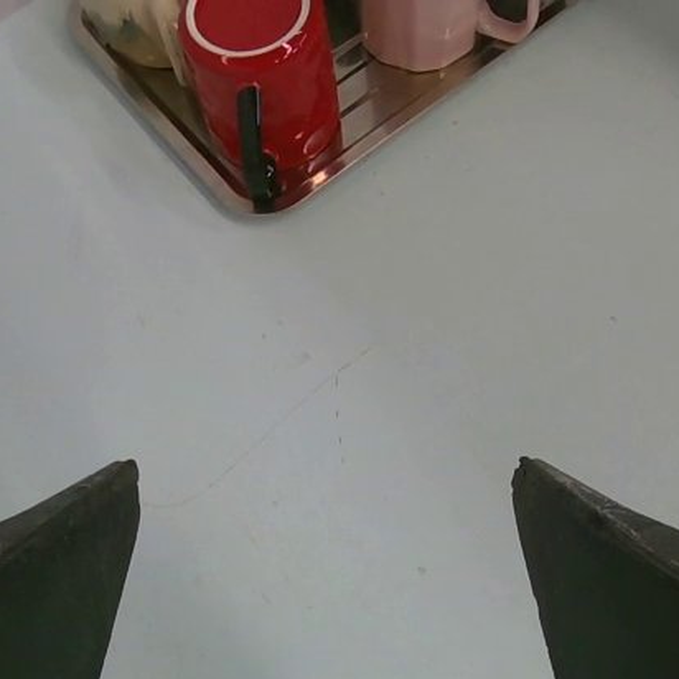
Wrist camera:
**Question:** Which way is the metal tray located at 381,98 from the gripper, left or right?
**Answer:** right

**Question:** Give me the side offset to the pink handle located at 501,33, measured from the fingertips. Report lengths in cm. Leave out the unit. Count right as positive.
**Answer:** +11.3

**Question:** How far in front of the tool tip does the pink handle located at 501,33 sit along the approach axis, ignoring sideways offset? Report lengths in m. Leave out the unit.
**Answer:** 0.369

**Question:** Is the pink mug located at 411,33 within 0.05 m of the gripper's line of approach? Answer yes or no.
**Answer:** no

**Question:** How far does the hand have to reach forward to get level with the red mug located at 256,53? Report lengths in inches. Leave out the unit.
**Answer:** 11.0

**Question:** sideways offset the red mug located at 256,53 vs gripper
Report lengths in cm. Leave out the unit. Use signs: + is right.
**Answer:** -3.9

